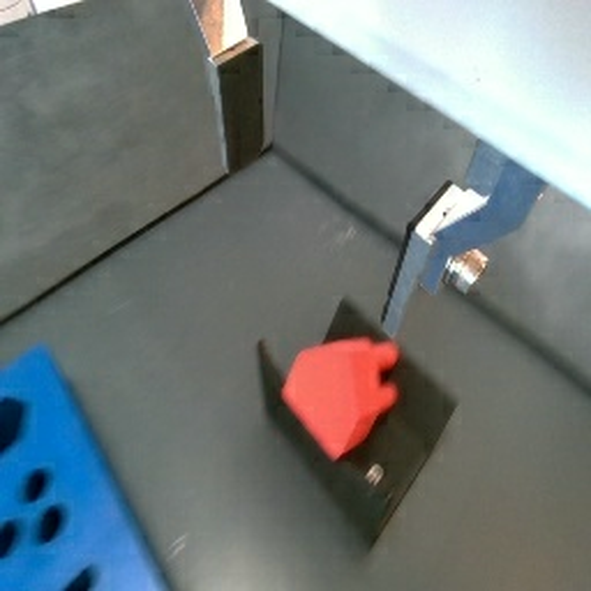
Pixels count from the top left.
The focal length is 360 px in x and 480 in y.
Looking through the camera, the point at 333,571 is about 25.7cm away.
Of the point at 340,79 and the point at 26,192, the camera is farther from the point at 340,79.
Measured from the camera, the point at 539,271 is 35.1cm away.
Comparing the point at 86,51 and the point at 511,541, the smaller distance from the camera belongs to the point at 511,541.
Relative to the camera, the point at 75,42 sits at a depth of 41.6cm.
